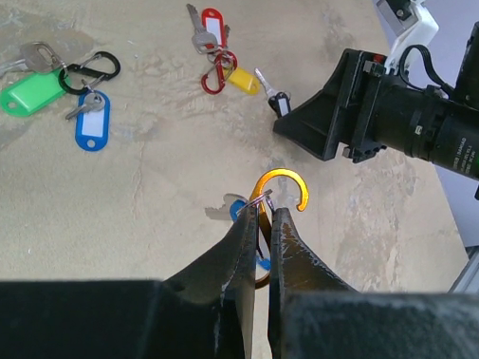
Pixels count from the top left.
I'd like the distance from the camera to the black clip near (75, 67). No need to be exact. 0.27 meters
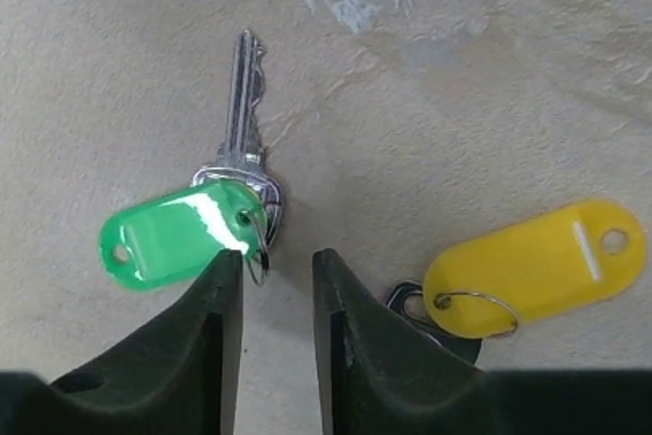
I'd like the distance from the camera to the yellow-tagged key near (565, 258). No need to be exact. 0.14 meters
